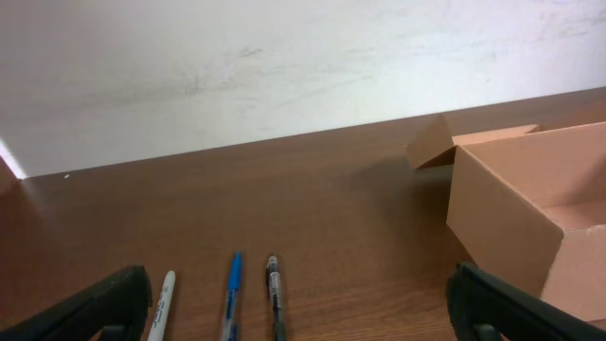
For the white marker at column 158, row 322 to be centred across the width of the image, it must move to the right.
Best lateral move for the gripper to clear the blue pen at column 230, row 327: right.
